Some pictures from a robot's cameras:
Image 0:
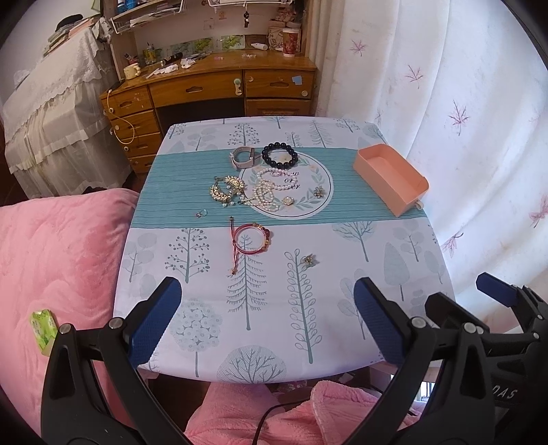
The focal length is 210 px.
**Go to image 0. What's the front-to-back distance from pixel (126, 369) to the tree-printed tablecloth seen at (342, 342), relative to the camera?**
232 mm.

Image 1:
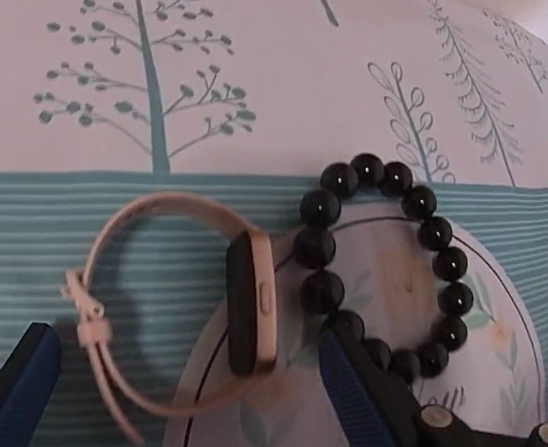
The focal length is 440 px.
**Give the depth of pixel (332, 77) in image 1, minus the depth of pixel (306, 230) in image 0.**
-183 mm.

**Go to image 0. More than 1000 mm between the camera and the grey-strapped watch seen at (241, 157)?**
No.

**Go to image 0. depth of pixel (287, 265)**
346 mm.

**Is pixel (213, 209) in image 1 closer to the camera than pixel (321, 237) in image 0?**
Yes.

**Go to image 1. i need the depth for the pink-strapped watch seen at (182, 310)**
136 mm.

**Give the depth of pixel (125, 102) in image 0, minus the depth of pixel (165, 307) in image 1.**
727 mm.

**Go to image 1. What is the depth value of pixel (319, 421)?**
144 mm.

